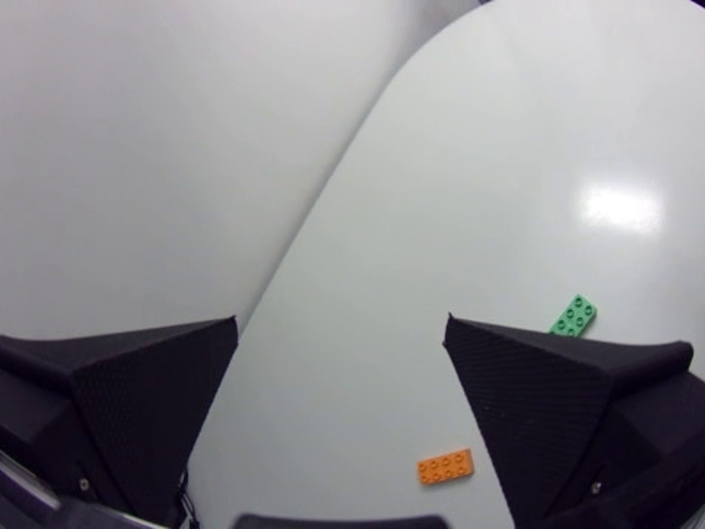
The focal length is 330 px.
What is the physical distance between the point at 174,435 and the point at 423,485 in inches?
15.35

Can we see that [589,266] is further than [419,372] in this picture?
No

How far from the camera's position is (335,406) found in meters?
0.486

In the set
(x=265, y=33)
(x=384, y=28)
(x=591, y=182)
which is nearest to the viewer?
(x=591, y=182)

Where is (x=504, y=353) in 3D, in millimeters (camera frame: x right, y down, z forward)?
(38, 23, 75)

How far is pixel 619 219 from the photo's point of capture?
0.317 metres

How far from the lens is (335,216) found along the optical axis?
68.8 cm

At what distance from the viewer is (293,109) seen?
676 mm

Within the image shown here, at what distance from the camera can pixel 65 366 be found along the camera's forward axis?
0.038 meters

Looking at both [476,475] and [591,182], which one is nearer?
[476,475]

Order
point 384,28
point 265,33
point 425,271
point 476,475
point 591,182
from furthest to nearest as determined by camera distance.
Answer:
point 384,28, point 265,33, point 425,271, point 591,182, point 476,475

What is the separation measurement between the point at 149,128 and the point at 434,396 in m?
0.640

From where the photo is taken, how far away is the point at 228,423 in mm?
625

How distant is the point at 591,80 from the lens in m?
0.399

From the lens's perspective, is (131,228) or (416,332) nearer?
(416,332)

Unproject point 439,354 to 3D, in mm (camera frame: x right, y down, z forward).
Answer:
(115, 119, 418)

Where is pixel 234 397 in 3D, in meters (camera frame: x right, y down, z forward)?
(-0.251, 0.292, 0.651)

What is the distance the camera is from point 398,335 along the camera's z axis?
0.472 m

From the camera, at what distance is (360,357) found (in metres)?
0.498

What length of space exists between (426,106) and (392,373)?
54.4cm

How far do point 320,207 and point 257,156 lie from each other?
18.2 cm

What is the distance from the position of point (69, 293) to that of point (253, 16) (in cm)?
67.8

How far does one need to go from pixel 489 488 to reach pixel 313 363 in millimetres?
353
